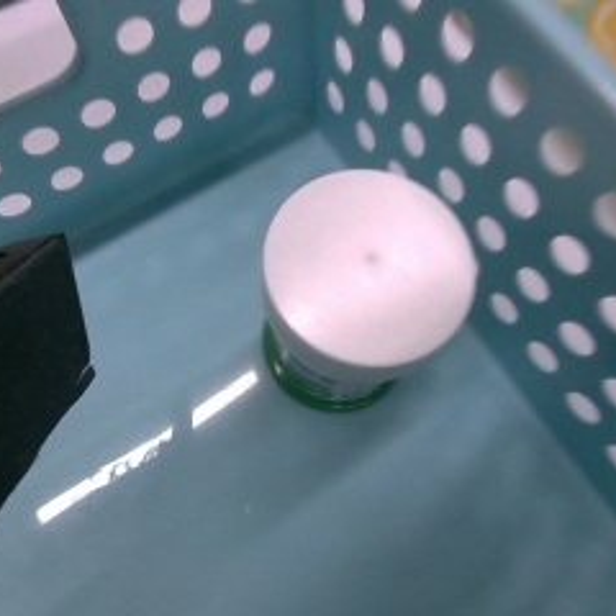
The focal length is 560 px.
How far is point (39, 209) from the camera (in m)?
0.146
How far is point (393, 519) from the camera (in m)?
0.139
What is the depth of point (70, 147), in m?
0.138
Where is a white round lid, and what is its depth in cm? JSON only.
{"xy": [370, 268], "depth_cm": 10.2}
